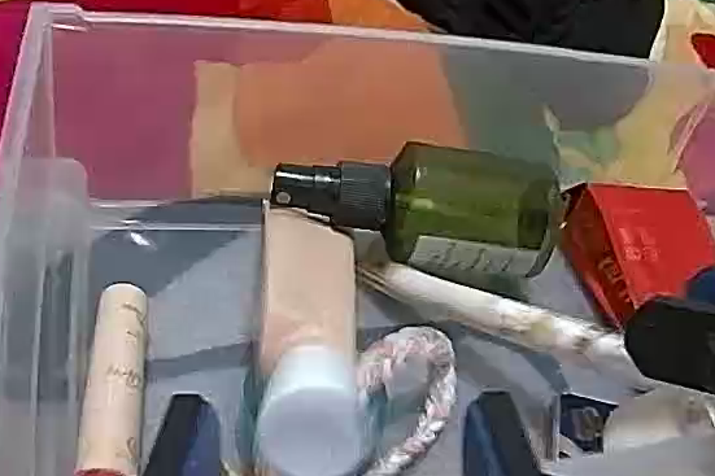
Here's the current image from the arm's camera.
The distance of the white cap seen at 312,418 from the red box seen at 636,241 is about 14.5 cm.
